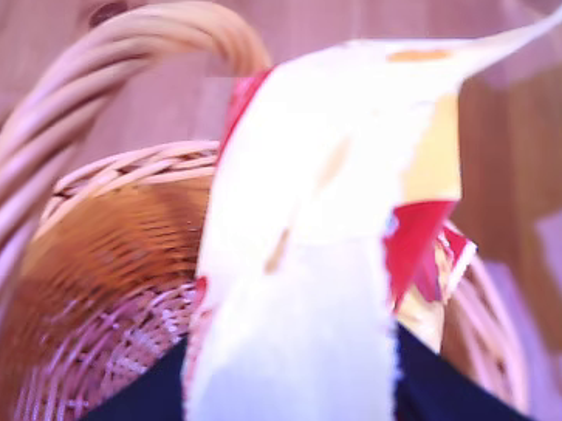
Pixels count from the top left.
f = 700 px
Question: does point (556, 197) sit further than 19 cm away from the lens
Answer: Yep.

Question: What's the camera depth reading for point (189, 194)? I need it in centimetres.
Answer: Around 28.6 cm.

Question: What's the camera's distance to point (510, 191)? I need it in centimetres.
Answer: Around 38.6 cm.

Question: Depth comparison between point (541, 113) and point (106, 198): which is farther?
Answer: Point (541, 113).

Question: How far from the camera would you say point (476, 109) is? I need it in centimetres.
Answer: Around 40.6 cm.

